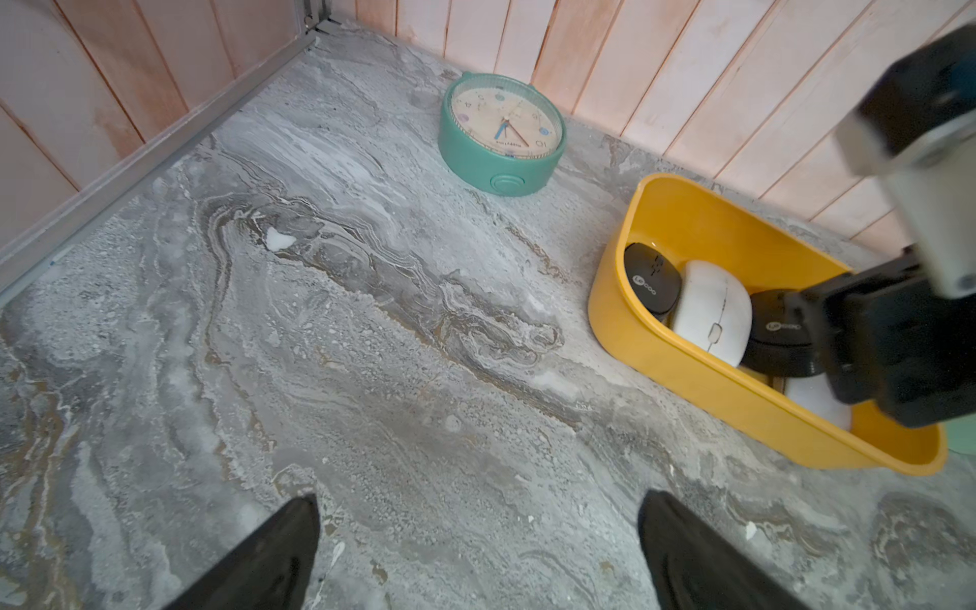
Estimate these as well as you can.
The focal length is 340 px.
<question>When shrinking the frame from the right edge only, which survives the crop longest, the white mouse at pixel (713, 312) or the green clock at pixel (503, 128)?</question>
<answer>the green clock</answer>
<question>If a cloth were dragged sideways across the view toward the left, which would be the final one it met, the green clock at pixel (503, 128) or the white mouse at pixel (713, 312)?</question>
<answer>the green clock</answer>
<question>If only the left half of the picture were kept, would the part of the storage box at pixel (679, 219) be cropped out?</question>
<answer>yes</answer>
<question>If the robot turns its camera a little to the right, does the storage box at pixel (679, 219) move toward the middle of the view?</question>
<answer>yes</answer>
